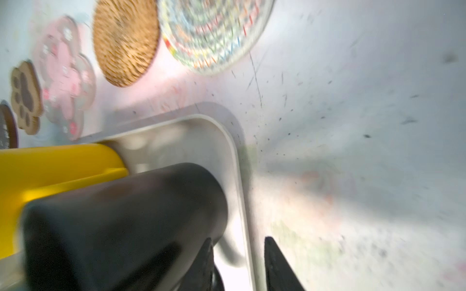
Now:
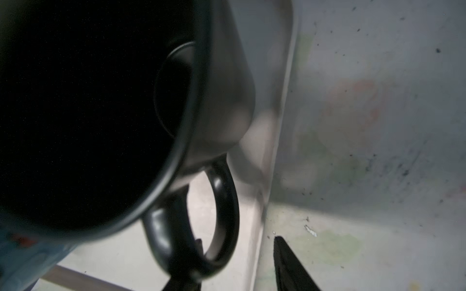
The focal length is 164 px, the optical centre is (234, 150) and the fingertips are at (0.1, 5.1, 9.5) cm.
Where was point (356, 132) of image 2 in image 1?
[318, 217]
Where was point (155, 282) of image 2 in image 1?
out of view
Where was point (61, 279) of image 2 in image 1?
out of view
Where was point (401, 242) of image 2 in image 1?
out of view
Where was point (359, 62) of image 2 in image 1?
[299, 158]
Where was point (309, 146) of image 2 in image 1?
[281, 232]
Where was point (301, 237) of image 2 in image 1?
out of view
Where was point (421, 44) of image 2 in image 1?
[349, 134]
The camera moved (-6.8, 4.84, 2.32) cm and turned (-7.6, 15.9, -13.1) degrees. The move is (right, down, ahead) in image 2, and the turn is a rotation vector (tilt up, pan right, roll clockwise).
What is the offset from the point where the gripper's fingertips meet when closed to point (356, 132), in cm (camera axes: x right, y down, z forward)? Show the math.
Same point in image 1: (318, 217)
Lens distortion: small
Without the rotation = (318, 217) rotated by (7.6, -15.9, 13.1) degrees = (252, 199)
Parallax in x = 252 - 356 = -104 px
Pixels from centre = 252 - 234 = 18 px
Depth = (focal length · move right - pixels from centre · move ahead) / parallax = (164 · (-6.8) - 18 · 2.32) / (-104) = (-1115.2 - 41.76) / (-104) = -1156.96 / (-104) = 11.1 cm
Right of the camera = (x - centre x) · depth / focal length = (356 - 234) · 11.1 / 164 = 8.3 cm
Down from the camera = (y - centre y) · depth / focal length = (132 - 150) · 11.1 / 164 = -1.2 cm
From the fingertips = (right, down, depth) - fingertips = (8.3, -1.2, 11.1) - (0.1, 5.1, 9.5) = (8.2, -6.3, 1.6) cm
Between the fingers? no
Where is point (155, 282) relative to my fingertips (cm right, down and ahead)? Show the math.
Same point in image 1: out of view, so can't triangulate
Estimated depth ≈ 16.2 cm
Right of the camera ≈ -7.9 cm
Down from the camera ≈ 12.2 cm
From the fingertips = (right, down, depth) - fingertips = (-7.9, 12.2, 16.2) - (0.1, 5.1, 9.5) = (-8.0, 7.1, 6.7) cm
Between the fingers? no
